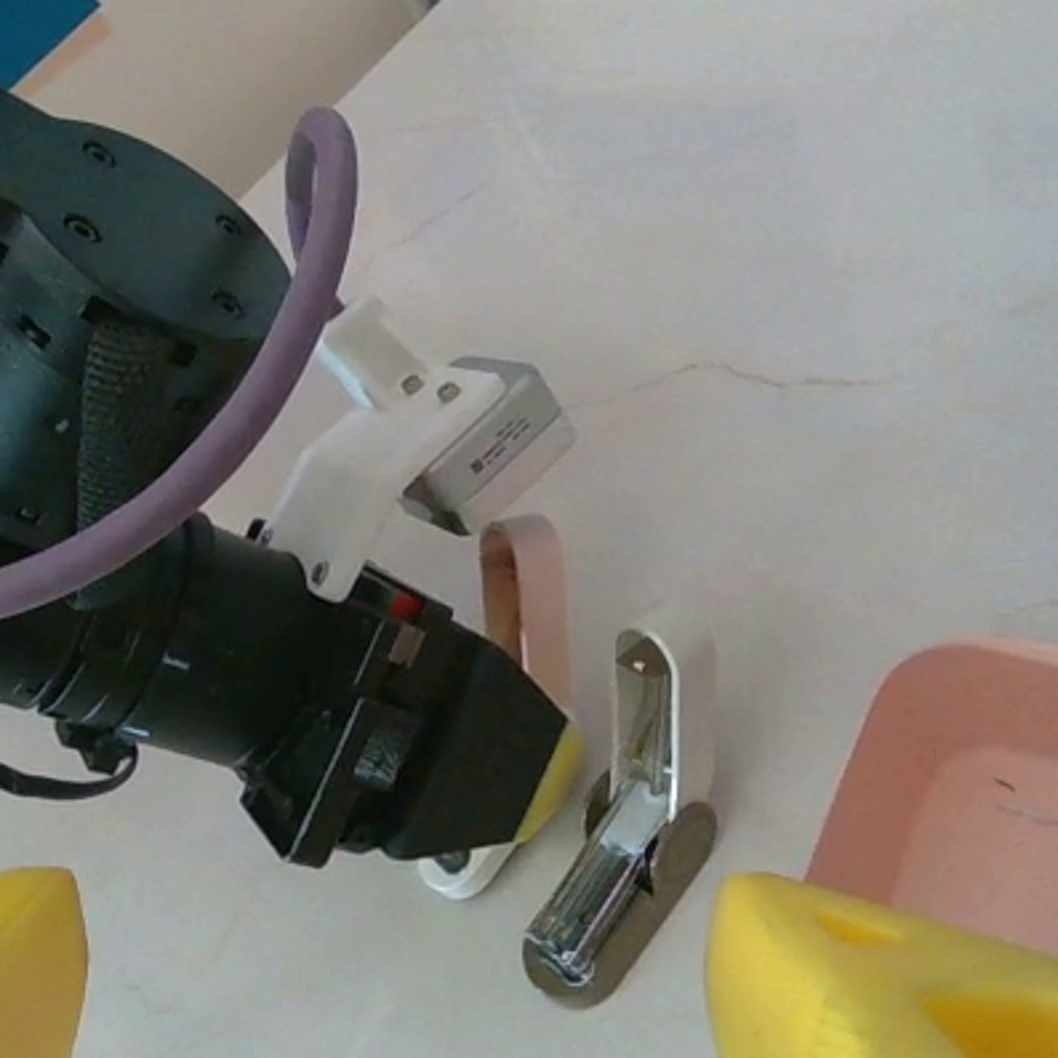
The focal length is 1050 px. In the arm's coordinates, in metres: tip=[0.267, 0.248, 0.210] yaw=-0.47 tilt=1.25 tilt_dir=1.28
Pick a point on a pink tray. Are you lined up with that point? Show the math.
Pink tray: at (1035, 798)
Spot straight below the gripper: below the picture
Error right in the picture ~ 0.075 m
Error up in the picture ~ 0.089 m
Picture right, in the arm's axes = (cos(yaw), sin(yaw)) = (cos(-0.47), sin(-0.47)) = (0.892, -0.453)
Picture up, in the arm's axes = (-sin(yaw), cos(yaw)) = (0.453, 0.892)
Move = error right * picture right + error up * picture up = 0.075 * (0.892, -0.453) + 0.089 * (0.453, 0.892) = (0.107, 0.045) m
New position = tip + move = (0.267, 0.248) + (0.107, 0.045) = (0.374, 0.293) m
Length of the move = sqrt(0.107**2 + 0.045**2) = 0.116 m
Lined up (within 0.02 m)? 0.116 >= 0.02, so no
